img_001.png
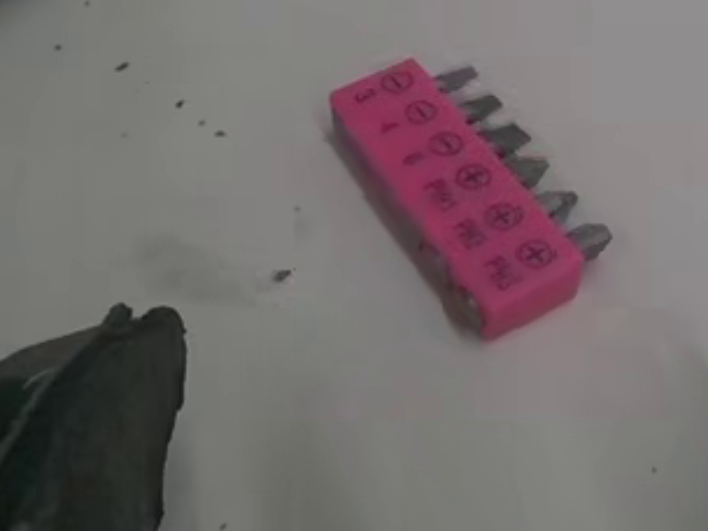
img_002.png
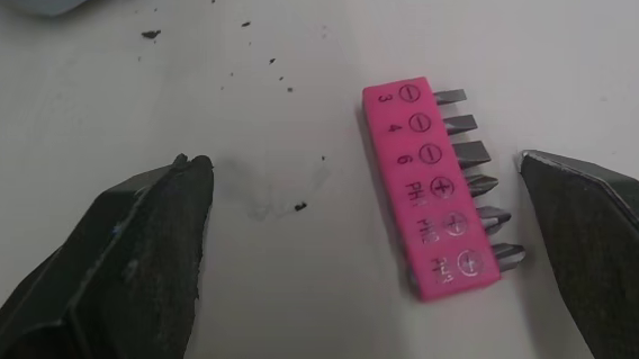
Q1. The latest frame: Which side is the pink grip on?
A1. right

